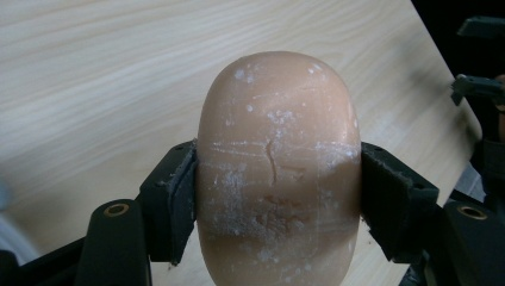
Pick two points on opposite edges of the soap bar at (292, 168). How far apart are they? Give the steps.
Real span ≈ 5.1 cm
Edge pixels: (197, 168), (360, 168)
Span in pixels = 360 − 197 = 163 px
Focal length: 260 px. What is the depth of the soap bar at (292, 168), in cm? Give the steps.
Depth = focal length × real span ÷ span in pixels = 260 × 5.1 ÷ 163 = 8.1 cm
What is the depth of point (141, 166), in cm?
18.5
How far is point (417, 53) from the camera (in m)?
0.384
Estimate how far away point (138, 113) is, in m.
0.191
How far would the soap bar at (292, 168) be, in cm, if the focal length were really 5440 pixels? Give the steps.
Depth = focal length × real span ÷ span in pixels = 5440 × 5.1 ÷ 163 = 170.2 cm
